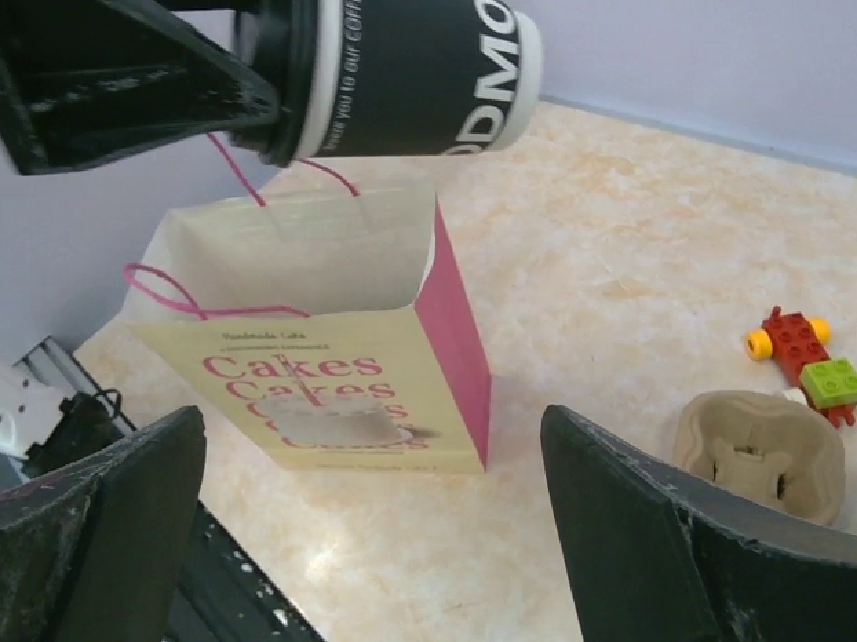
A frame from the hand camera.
In the left-right direction, the bag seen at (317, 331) is displaced from the claw by 4 cm left.
Projected onto the approach axis, the distance from the fingertips to the bag comes to 16 cm.
